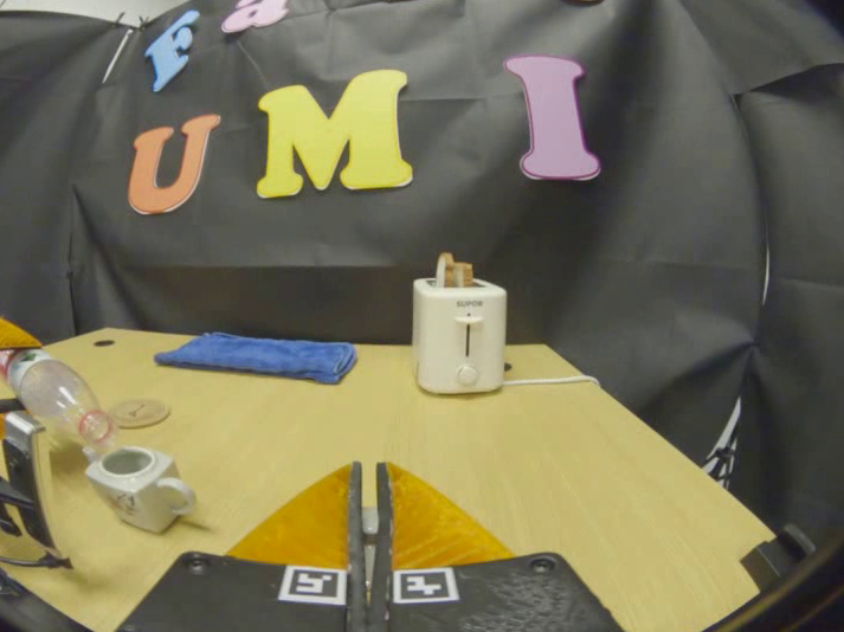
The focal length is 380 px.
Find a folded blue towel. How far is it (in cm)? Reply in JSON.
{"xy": [259, 355], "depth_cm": 64.4}
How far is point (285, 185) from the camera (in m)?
0.799
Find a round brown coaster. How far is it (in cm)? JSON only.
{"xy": [140, 412], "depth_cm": 41.0}
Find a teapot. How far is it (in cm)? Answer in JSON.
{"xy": [135, 481], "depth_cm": 18.8}
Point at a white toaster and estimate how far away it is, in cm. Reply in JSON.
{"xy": [458, 335], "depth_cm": 49.8}
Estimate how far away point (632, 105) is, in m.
0.521
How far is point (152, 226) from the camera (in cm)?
87.7
